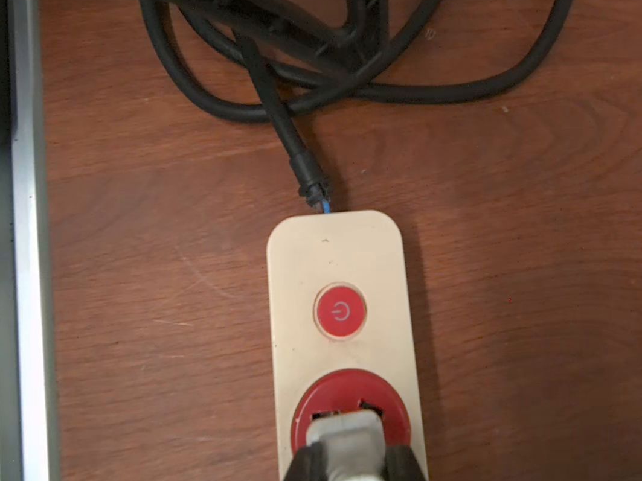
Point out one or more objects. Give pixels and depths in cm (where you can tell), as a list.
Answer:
- red socket (399, 417): 12.1 cm
- white plug (343, 430)
- button (340, 311): 12.8 cm
- power strip (336, 261): 13.0 cm

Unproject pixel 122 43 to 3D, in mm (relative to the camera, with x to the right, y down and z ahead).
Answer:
(-81, -76, 177)

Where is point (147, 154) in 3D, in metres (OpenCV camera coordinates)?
(-0.068, -0.032, 0.170)

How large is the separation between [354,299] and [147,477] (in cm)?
9.9

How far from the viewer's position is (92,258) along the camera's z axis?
0.542 feet

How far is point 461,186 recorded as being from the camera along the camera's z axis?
6.36 inches

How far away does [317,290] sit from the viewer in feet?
0.425

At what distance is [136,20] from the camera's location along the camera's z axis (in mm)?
178

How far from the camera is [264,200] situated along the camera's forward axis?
0.164 m

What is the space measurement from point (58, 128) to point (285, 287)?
117 mm

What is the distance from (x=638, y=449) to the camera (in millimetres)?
144

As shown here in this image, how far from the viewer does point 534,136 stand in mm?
163

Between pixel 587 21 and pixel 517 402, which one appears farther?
pixel 587 21

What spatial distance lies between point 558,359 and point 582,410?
0.020 metres

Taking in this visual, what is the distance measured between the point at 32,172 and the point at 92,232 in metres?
0.034

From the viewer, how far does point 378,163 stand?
164 mm
